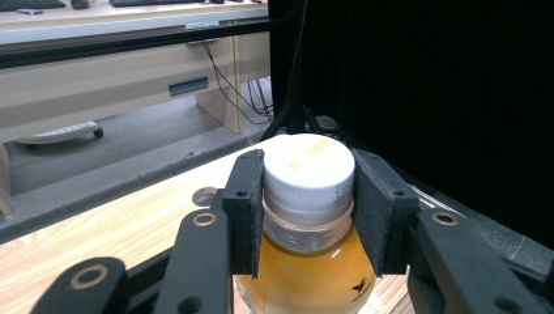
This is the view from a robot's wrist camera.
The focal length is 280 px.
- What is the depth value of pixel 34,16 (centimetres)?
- roughly 105.1 cm
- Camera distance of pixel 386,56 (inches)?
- roughly 50.9 in
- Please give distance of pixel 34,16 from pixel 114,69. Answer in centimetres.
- roughly 30.0 cm
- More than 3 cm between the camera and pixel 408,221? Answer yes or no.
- yes
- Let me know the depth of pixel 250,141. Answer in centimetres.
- roughly 175.7 cm
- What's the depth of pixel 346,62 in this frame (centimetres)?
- roughly 147.2 cm
